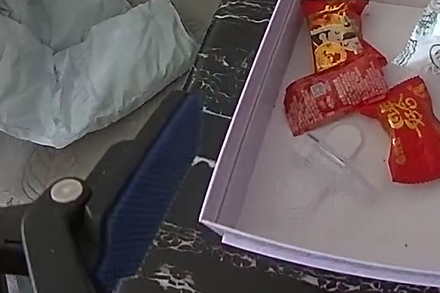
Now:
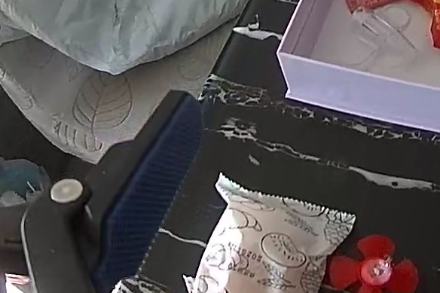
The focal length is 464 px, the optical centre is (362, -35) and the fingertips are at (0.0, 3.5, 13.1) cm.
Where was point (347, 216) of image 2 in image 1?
out of view
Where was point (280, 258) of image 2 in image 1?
out of view
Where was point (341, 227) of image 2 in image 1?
out of view
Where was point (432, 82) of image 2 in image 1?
[392, 224]
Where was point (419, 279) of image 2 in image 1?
out of view
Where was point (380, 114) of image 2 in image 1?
[333, 264]
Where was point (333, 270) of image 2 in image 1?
out of view
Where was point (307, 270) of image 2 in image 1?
out of view
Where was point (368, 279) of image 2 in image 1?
out of view
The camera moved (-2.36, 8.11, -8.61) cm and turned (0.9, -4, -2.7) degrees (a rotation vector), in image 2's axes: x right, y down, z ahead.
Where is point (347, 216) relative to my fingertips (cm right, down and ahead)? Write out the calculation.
Same point in image 1: out of view, so can't triangulate
Depth by eye ≈ 25.9 cm
Right of the camera ≈ -0.9 cm
Down from the camera ≈ 15.7 cm
From the fingertips = (right, down, depth) - fingertips = (-0.9, 15.7, 25.9) - (0.0, 3.5, 13.1) = (-0.9, 12.2, 12.8) cm
Would closing now pinch that exact spot? no
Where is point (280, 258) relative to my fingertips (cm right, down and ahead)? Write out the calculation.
Same point in image 1: out of view, so can't triangulate
Depth by eye ≈ 22.3 cm
Right of the camera ≈ -4.7 cm
Down from the camera ≈ 16.7 cm
From the fingertips = (right, down, depth) - fingertips = (-4.7, 16.7, 22.3) - (0.0, 3.5, 13.1) = (-4.7, 13.2, 9.2) cm
Would closing now pinch that exact spot? no
